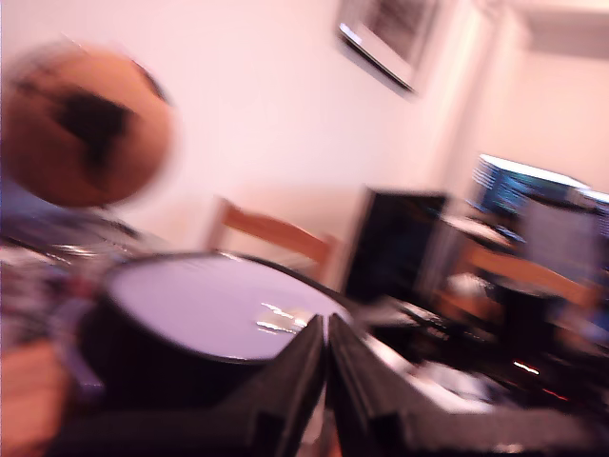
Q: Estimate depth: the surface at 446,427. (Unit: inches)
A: 2.1 in
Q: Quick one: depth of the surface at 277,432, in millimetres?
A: 68 mm
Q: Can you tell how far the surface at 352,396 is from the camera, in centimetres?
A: 8.7 cm
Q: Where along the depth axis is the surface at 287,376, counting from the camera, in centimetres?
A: 9.3 cm
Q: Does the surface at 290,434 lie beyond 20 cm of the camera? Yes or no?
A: no
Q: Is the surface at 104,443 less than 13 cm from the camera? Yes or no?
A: yes
